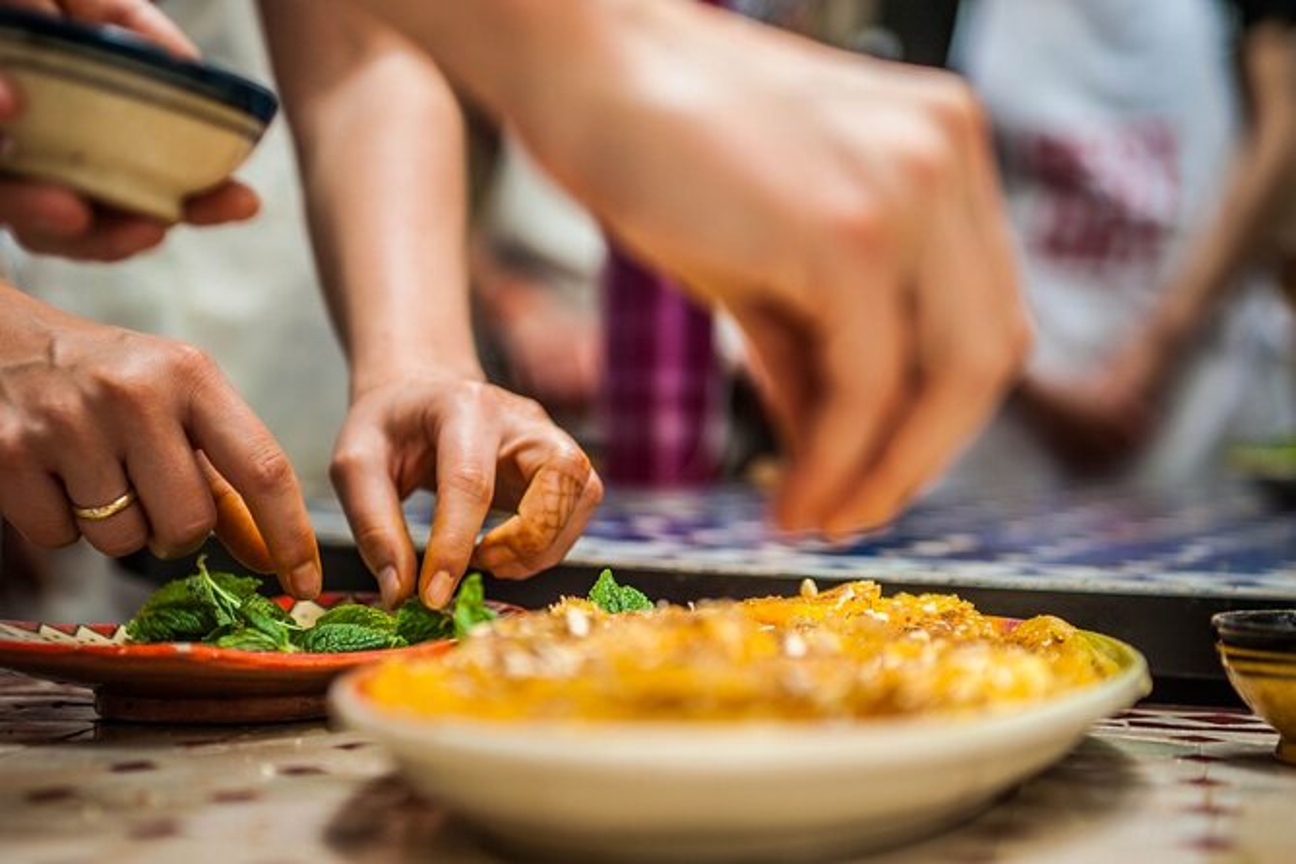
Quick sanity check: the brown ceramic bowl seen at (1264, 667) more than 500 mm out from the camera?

yep

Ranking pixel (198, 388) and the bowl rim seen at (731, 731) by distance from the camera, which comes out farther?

pixel (198, 388)

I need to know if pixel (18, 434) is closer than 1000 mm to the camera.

yep

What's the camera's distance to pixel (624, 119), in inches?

around 30.5 in

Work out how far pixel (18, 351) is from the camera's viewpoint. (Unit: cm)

around 84.1 cm

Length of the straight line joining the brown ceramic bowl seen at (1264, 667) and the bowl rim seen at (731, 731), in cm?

around 26.2 cm

